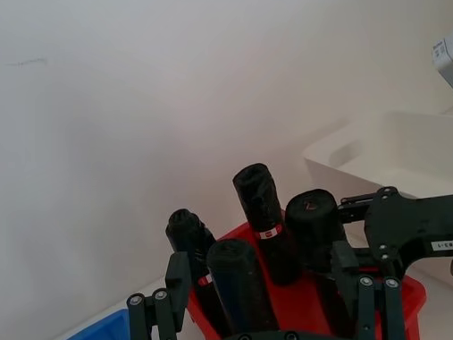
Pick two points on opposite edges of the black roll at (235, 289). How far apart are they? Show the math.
Actual size ≈ 3.8 cm
Edges: (219, 295), (263, 280)
Size in pixels = √((263 - 219)² + (295 - 280)²) = 46 px
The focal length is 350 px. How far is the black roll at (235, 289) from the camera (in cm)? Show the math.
Distance from the camera = focal length × actual size / size in pixels = 350 × 3.8 / 46 = 28.9 cm
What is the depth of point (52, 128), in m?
0.433
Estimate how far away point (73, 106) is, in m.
0.441
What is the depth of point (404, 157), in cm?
59.6
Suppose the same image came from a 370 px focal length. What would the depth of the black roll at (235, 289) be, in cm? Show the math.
Distance from the camera = focal length × actual size / size in pixels = 370 × 3.8 / 46 = 30.6 cm
